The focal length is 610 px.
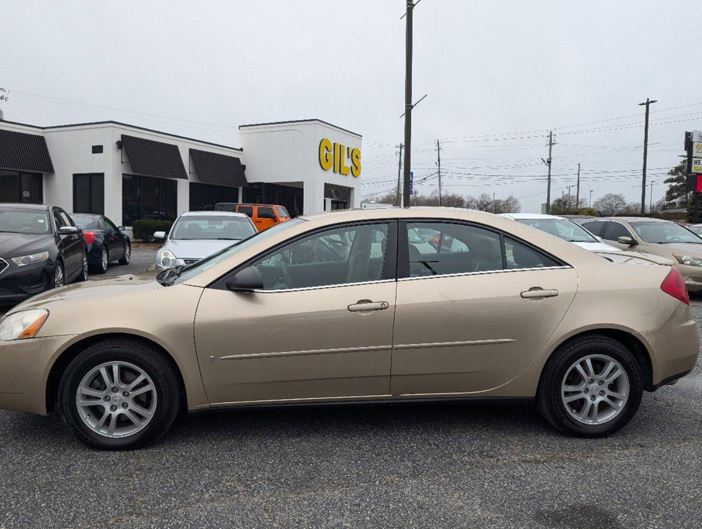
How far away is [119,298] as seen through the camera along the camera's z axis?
12.0ft

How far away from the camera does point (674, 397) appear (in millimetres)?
4904

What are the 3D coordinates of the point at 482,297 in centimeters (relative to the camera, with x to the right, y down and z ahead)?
(81, 20, 377)

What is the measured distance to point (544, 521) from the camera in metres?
2.88

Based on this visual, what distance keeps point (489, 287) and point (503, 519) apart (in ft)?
4.62

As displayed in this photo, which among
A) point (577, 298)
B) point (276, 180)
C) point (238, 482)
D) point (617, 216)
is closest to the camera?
point (238, 482)

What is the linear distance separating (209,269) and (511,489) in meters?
2.15

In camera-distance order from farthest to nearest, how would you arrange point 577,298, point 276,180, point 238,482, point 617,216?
point 276,180 → point 617,216 → point 577,298 → point 238,482

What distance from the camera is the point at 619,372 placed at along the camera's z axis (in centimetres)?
389

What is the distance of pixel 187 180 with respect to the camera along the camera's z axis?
3047 cm

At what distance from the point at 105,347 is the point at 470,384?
222 cm

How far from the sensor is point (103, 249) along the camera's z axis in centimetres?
1388

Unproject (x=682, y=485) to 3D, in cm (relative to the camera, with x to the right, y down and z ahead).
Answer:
(179, 119, 329)

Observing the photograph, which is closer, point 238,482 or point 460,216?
point 238,482

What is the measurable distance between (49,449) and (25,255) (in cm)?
541

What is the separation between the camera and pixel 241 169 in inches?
1352

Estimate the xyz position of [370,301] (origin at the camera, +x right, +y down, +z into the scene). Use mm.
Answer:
(116, 224, 3677)

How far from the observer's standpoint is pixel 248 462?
3519 mm

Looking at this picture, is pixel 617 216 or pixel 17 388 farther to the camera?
pixel 617 216

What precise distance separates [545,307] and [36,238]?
7.66m

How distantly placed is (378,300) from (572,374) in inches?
53.8

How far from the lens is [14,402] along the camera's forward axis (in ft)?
11.9
